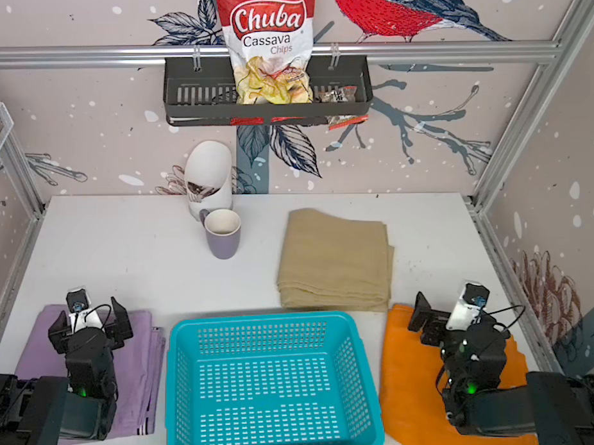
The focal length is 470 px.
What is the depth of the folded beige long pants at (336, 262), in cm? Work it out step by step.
Endpoints: (280, 256), (393, 267)
Actual size ≈ 25.5 cm
Apparent size = √((393 − 280)² + (267 − 256)²) = 114 px
Depth = focal length × actual size / apparent size = 470 × 25.5 / 114 = 105.1 cm
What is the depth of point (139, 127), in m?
1.130
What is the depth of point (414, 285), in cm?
107.7
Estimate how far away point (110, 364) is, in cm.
75.1
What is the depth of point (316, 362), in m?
0.948
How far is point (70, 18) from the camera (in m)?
0.917
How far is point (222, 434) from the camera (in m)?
0.858
